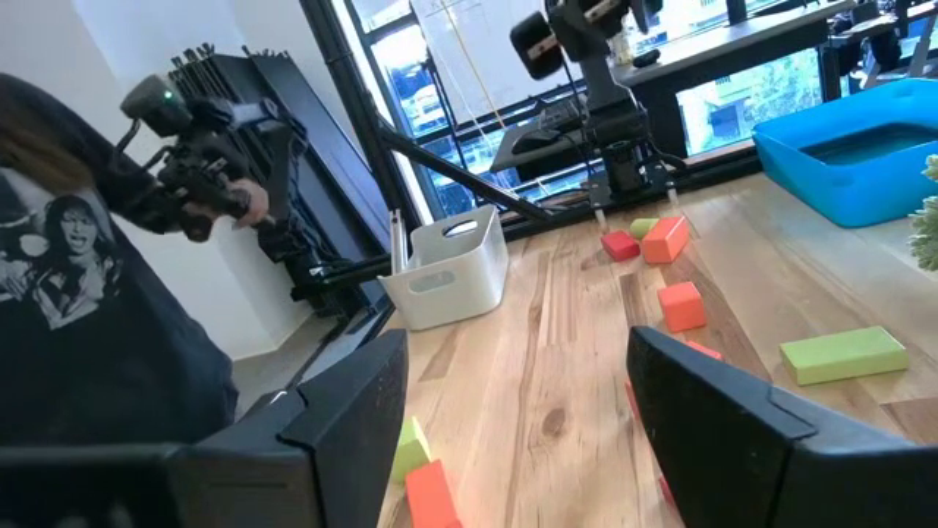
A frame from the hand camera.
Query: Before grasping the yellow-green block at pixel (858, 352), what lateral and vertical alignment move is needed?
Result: Right 22.9 cm, then down 10.2 cm.
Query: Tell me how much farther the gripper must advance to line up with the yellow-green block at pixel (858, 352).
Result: About 16.5 cm.
